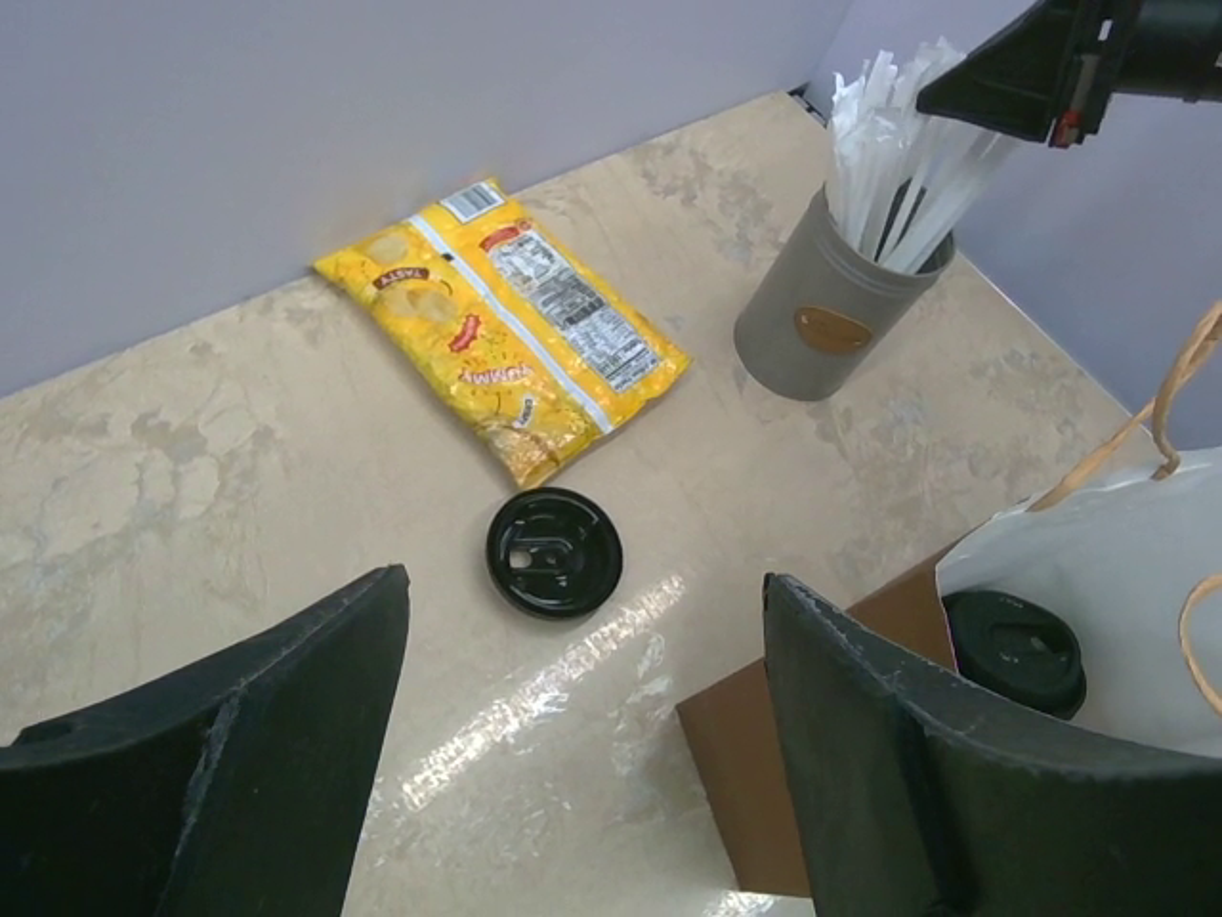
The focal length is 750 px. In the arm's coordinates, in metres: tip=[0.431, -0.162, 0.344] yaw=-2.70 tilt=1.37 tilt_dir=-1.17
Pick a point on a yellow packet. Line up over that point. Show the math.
Yellow packet: pixel (516, 333)
Spot straight below the gripper: (481, 789)
Offset right in the image ≈ -0.006 m (as if seen from straight overhead; perspective puts the point's pixel right of the landing spot)
Offset up in the image ≈ 0.303 m
Image right, in the arm's axes = (cos(yaw), sin(yaw)) = (cos(-2.70), sin(-2.70)) = (-0.904, -0.427)
Image up, in the arm's axes = (-sin(yaw), cos(yaw)) = (0.427, -0.904)
Move = offset right × image right + offset up × image up = -0.006 × (-0.904, -0.427) + 0.303 × (0.427, -0.904) = (0.135, -0.271) m
Goal = tip + move = (0.431, -0.162) + (0.135, -0.271) = (0.566, -0.433) m
Distance to move = √(0.135² + (-0.271)²) = 0.303 m
Lined up already (within 0.02 m)? 0.303 ≥ 0.02, so no
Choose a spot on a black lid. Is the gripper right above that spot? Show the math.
Black lid: pixel (554, 545)
Spot straight below the gripper: (481, 789)
Offset right in the image ≈ 0.033 m
Offset up in the image ≈ 0.149 m
Image right, in the arm's axes = (cos(yaw), sin(yaw)) = (cos(-2.70), sin(-2.70)) = (-0.904, -0.427)
Image up, in the arm's axes = (-sin(yaw), cos(yaw)) = (0.427, -0.904)
Move = offset right × image right + offset up × image up = 0.033 × (-0.904, -0.427) + 0.149 × (0.427, -0.904) = (0.034, -0.149) m
Goal = tip + move = (0.431, -0.162) + (0.034, -0.149) = (0.465, -0.311) m
Distance to move = √(0.034² + (-0.149)²) = 0.153 m
Lined up (within 0.02 m)? 0.153 ≥ 0.02, so no
